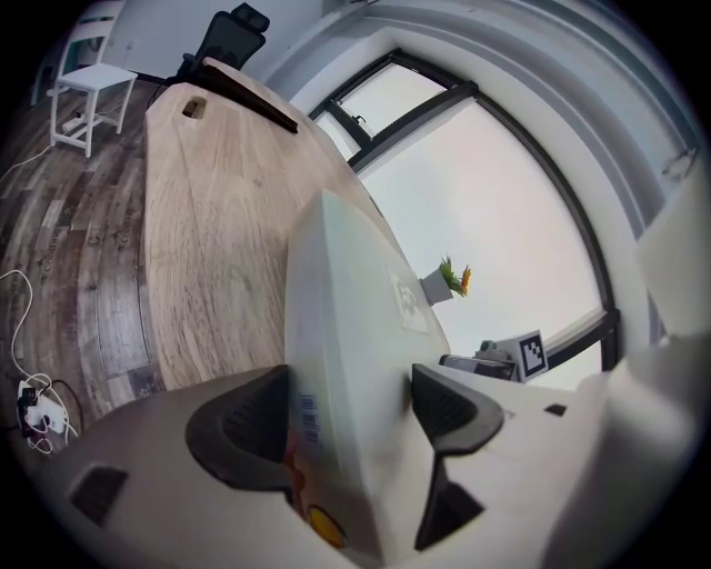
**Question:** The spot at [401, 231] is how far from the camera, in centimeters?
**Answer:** Depth: 105.0 centimeters.

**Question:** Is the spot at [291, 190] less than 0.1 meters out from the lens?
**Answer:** No.

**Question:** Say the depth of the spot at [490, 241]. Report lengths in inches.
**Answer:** The depth is 31.1 inches.

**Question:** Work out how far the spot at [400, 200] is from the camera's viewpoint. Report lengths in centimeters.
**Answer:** Its depth is about 103.1 centimeters.

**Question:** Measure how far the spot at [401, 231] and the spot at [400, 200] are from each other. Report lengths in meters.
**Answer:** Approximately 0.215 meters.

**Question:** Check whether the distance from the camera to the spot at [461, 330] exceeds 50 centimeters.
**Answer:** Yes.

